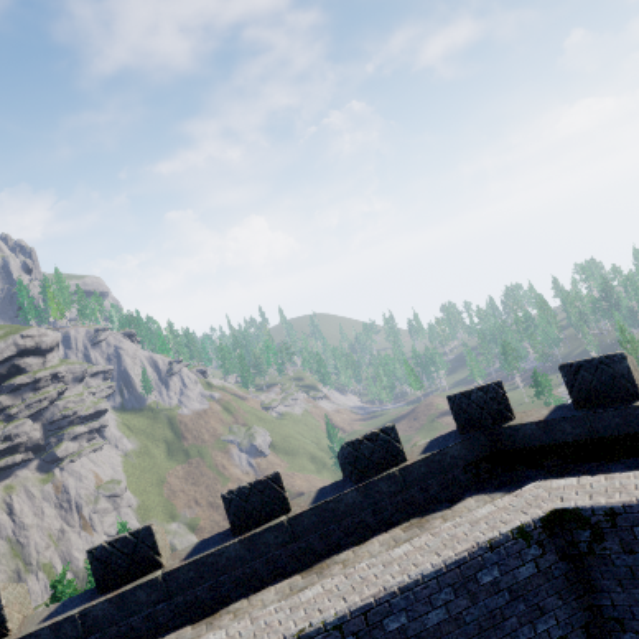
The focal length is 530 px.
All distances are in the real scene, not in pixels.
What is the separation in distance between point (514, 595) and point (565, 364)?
5.48m

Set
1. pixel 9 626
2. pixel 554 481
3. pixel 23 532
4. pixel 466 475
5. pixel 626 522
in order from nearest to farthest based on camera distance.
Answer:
pixel 626 522 → pixel 554 481 → pixel 9 626 → pixel 466 475 → pixel 23 532

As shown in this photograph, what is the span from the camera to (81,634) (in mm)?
10883

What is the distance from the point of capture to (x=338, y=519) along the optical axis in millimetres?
12156

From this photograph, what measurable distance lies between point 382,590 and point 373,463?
15.0 ft

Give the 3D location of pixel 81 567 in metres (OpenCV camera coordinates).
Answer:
(-34.03, 34.49, 79.46)

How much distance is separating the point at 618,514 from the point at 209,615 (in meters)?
7.85

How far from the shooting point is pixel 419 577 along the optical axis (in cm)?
816

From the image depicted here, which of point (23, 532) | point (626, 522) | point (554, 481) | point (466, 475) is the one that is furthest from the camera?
point (23, 532)

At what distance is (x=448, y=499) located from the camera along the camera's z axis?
1273cm

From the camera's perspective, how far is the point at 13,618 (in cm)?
1111

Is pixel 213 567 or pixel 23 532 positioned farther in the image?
pixel 23 532

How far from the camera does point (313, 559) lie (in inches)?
473

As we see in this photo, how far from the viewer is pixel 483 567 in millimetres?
8355

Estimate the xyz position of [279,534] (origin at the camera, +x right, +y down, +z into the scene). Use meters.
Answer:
(-0.88, 4.43, 11.85)

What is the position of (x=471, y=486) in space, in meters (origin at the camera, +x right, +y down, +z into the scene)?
(3.49, 3.73, 12.93)

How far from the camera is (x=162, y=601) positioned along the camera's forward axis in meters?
11.3

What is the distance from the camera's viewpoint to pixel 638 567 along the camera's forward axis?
8219 mm

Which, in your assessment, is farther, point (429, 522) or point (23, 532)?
point (23, 532)

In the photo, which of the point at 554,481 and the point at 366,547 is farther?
the point at 366,547

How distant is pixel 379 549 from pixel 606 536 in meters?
4.64

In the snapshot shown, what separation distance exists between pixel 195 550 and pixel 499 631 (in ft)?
20.7

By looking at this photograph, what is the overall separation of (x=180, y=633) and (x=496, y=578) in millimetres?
6326
